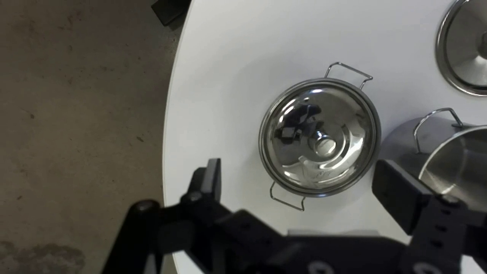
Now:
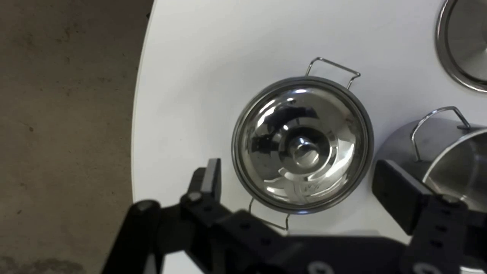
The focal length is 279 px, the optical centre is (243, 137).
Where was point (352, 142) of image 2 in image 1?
[362, 136]
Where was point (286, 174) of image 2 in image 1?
[305, 161]
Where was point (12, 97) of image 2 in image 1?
[13, 84]
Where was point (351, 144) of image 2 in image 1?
[361, 137]
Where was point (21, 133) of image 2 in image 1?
[21, 120]
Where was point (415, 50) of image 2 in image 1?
[418, 57]
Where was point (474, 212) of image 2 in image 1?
on the gripper
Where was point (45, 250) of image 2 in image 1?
[44, 235]
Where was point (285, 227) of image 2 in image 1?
[301, 208]
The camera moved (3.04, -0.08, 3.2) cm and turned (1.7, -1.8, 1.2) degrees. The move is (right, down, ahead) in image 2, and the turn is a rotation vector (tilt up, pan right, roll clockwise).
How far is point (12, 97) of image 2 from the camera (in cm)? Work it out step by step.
Same point in image 1: (13, 84)
Lens distortion: small
With the camera's turn undone = (13, 84) rotated by (-1.7, 1.8, -1.2) degrees = (27, 98)
Parallax in x = 27 - 12 = 15 px
Pixels from centre = 27 - 243 = -216 px
Depth = (focal length * move right - pixels from centre * move ahead) / parallax = (279 * 3.04 - (-216) * 3.2) / 15 = (848.16 - (-691.2)) / 15 = 1539.36 / 15 = 102.6 cm
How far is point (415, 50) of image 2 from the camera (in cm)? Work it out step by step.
Same point in image 1: (418, 57)
Lens distortion: small
With the camera's turn undone = (418, 57) rotated by (-1.7, 1.8, -1.2) degrees = (427, 61)
Parallax in x = 427 - 415 = 12 px
Pixels from centre = 427 - 243 = 184 px
Depth = (focal length * move right - pixels from centre * move ahead) / parallax = (279 * 3.04 - 184 * 3.2) / 12 = (848.16 - 588.8) / 12 = 259.36 / 12 = 21.6 cm
